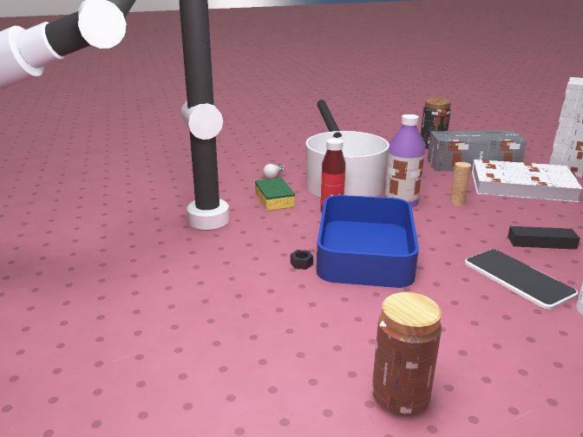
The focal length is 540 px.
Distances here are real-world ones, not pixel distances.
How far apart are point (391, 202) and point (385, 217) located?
0.031 m

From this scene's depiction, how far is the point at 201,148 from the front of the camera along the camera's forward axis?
914 millimetres

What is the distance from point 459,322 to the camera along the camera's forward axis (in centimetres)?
73.7

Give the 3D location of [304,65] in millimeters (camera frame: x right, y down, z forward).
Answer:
(59, -681, 2399)

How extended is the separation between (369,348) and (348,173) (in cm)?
45.2

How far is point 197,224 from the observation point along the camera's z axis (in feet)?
3.161

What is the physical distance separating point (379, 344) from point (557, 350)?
0.269 meters

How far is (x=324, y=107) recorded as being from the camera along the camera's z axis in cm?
129.0

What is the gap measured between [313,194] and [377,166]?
0.468ft

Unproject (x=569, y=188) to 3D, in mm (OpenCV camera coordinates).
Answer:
(543, -59, 1084)

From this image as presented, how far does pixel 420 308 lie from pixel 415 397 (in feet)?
0.319

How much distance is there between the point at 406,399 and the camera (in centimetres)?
57.1

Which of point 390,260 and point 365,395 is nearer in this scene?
point 365,395

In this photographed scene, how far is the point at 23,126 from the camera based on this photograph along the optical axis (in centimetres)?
156.5

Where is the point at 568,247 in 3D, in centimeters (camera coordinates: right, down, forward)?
(45.9, 4.8, 91.9)

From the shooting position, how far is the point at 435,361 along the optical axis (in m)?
0.566

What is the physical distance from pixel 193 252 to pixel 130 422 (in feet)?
1.201

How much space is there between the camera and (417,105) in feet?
5.796

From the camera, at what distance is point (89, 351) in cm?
67.0
